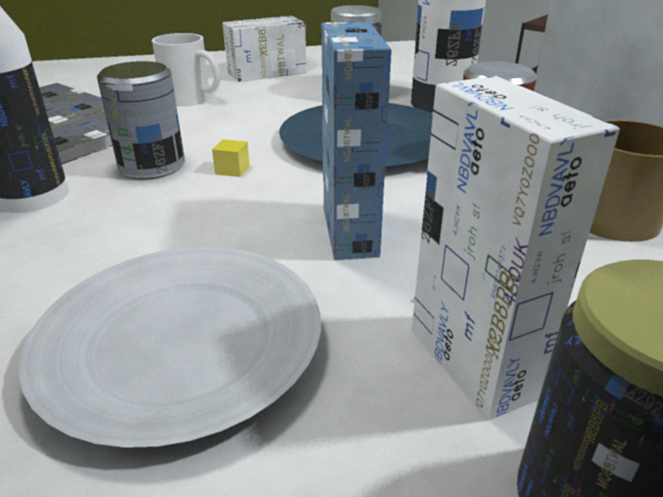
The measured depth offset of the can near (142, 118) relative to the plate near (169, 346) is 18.4 cm.
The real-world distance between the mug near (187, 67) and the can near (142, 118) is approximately 24.2 cm.
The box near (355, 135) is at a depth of 41.9 cm.
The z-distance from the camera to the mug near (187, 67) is 78.1 cm.
